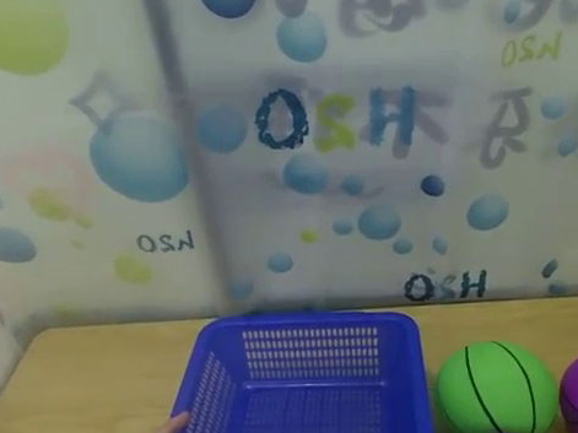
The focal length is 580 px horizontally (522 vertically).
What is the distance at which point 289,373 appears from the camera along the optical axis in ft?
2.410

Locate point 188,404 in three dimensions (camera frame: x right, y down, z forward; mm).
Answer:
(-108, 227, 629)

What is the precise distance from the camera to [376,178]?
76.4cm

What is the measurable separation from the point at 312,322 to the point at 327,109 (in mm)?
288

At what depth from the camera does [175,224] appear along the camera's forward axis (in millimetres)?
790

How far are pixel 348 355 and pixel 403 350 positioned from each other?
87 millimetres

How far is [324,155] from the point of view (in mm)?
751

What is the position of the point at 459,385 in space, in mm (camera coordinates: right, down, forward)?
(177, 195, 582)

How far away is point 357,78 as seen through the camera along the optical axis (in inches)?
27.31

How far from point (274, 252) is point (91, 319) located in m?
0.304

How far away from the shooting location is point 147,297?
34.41 inches

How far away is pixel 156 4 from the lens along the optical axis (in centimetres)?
63.4

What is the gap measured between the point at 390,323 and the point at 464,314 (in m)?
0.206

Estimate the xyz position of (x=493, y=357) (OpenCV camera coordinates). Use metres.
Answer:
(0.214, 0.164, 0.585)

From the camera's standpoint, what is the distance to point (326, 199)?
791 millimetres

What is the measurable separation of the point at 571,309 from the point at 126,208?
2.106 feet

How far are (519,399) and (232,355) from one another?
13.55 inches

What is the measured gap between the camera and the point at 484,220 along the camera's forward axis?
0.783 metres
